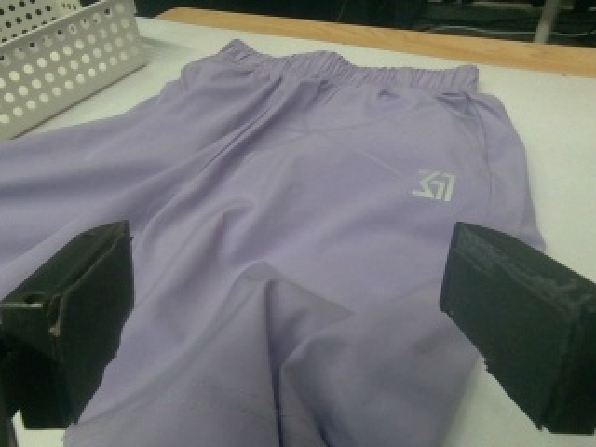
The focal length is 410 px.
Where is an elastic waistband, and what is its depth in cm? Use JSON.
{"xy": [323, 64], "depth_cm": 37.9}
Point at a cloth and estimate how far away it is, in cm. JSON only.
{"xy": [293, 174], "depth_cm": 29.3}
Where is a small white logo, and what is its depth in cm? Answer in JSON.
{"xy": [438, 181], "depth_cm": 26.4}
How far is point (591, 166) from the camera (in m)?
0.25
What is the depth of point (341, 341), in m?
0.19
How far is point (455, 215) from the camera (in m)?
0.24
